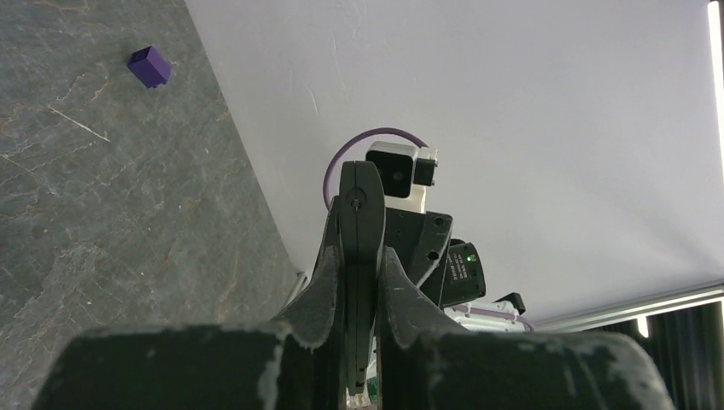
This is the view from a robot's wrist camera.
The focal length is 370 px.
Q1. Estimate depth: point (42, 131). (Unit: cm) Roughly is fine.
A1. ~35 centimeters

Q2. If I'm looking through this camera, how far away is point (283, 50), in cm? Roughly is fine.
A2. ~74 centimeters

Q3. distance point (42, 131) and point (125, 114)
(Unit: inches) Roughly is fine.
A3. ~5 inches

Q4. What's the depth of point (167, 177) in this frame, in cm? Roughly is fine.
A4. ~50 centimeters

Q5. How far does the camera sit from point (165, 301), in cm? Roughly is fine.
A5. ~44 centimeters

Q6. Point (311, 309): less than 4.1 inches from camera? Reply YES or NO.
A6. YES

